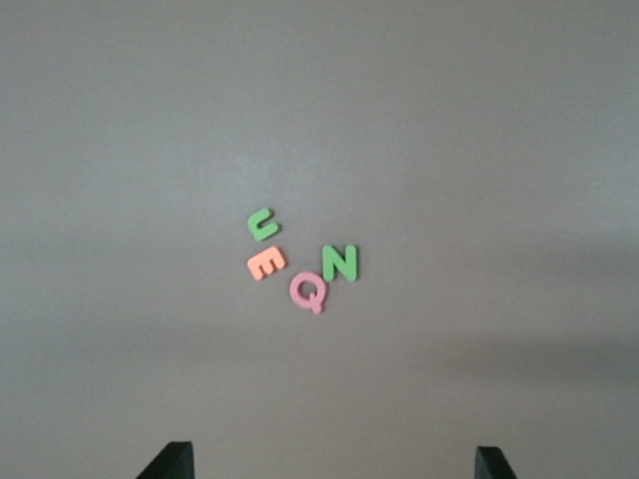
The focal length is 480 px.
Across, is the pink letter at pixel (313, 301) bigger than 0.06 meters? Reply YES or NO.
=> NO.
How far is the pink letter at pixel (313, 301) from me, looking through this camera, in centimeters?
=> 43.0
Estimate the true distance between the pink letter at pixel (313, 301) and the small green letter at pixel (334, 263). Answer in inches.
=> 1.6
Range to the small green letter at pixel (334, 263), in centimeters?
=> 42.1
